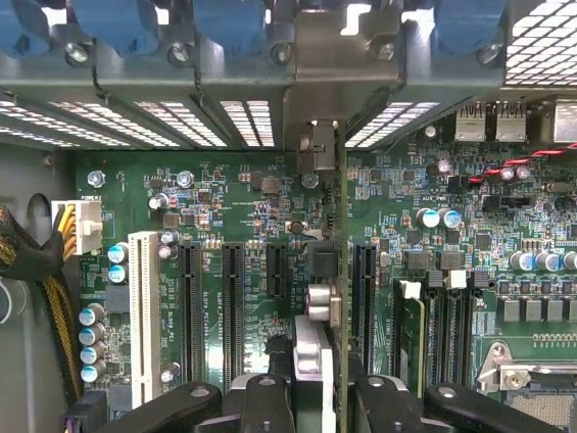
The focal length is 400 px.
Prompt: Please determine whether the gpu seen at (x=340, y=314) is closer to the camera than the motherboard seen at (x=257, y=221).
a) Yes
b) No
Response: a) Yes

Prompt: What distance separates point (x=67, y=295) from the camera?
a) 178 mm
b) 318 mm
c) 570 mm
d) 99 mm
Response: a) 178 mm

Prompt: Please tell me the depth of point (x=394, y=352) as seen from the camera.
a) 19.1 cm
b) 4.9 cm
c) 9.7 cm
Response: a) 19.1 cm

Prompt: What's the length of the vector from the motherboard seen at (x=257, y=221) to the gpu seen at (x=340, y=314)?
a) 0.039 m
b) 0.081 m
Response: b) 0.081 m

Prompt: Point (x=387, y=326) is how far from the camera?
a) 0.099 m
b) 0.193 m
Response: b) 0.193 m

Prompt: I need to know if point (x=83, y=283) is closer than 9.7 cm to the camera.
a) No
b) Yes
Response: a) No

